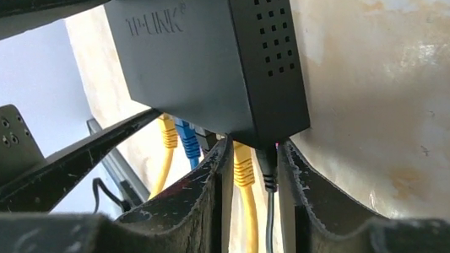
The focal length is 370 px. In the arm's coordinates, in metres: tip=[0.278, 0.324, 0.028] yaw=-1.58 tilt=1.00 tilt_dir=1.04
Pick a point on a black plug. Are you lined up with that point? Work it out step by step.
Black plug: at (269, 168)
Where the gripper would land, going straight down: (287, 132)
Error right in the image ≈ 0.012 m (as if seen from straight overhead; perspective puts the point's pixel left of the landing spot)
Error up in the image ≈ -0.003 m
Image right, in the arm's axes = (cos(yaw), sin(yaw)) = (cos(-1.58), sin(-1.58)) = (-0.009, -1.000)
Image up, in the arm's axes = (-sin(yaw), cos(yaw)) = (1.000, -0.009)
Move = error right × image right + error up × image up = 0.012 × (-0.009, -1.000) + (-0.003) × (1.000, -0.009) = (-0.003, -0.012) m
Goal = tip + move = (0.278, 0.324) + (-0.003, -0.012) = (0.275, 0.312) m
Distance to move = √((-0.003)² + (-0.012)²) = 0.012 m
Lined up (within 0.02 m)? 0.012 < 0.02, so yes
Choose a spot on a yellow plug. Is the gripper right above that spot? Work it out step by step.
Yellow plug: at (243, 166)
Where the gripper would land, going straight down: (287, 132)
Error right in the image ≈ -0.014 m
Error up in the image ≈ -0.020 m
Image right, in the arm's axes = (cos(yaw), sin(yaw)) = (cos(-1.58), sin(-1.58)) = (-0.009, -1.000)
Image up, in the arm's axes = (-sin(yaw), cos(yaw)) = (1.000, -0.009)
Move = error right × image right + error up × image up = -0.014 × (-0.009, -1.000) + (-0.020) × (1.000, -0.009) = (-0.020, 0.014) m
Goal = tip + move = (0.278, 0.324) + (-0.020, 0.014) = (0.258, 0.338) m
Distance to move = √((-0.020)² + 0.014²) = 0.024 m
Lined up (within 0.02 m)? 0.024 ≥ 0.02, so no
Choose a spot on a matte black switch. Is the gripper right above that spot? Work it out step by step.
Matte black switch: at (178, 33)
Where the gripper would land, going straight down: (287, 132)
Error right in the image ≈ -0.040 m
Error up in the image ≈ 0.040 m
Image right, in the arm's axes = (cos(yaw), sin(yaw)) = (cos(-1.58), sin(-1.58)) = (-0.009, -1.000)
Image up, in the arm's axes = (-sin(yaw), cos(yaw)) = (1.000, -0.009)
Move = error right × image right + error up × image up = -0.040 × (-0.009, -1.000) + 0.040 × (1.000, -0.009) = (0.040, 0.040) m
Goal = tip + move = (0.278, 0.324) + (0.040, 0.040) = (0.318, 0.364) m
Distance to move = √(0.040² + 0.040²) = 0.057 m
Lined up (within 0.02 m)? 0.057 ≥ 0.02, so no
